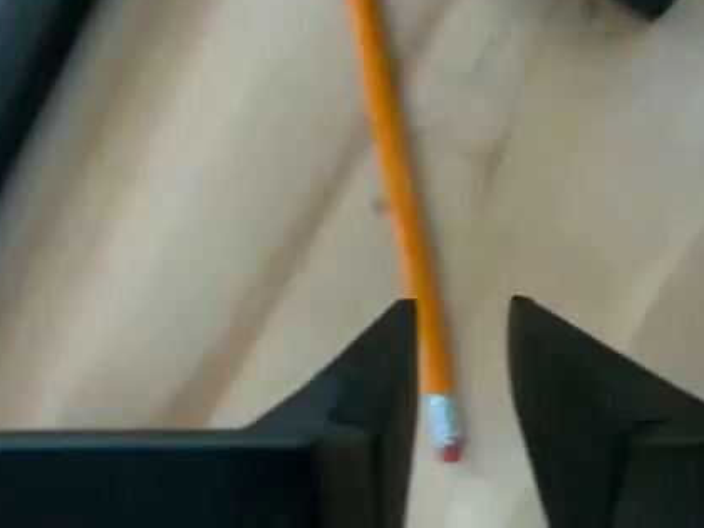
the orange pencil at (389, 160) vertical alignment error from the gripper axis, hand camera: Up 2 centimeters
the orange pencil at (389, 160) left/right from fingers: Left 2 centimeters
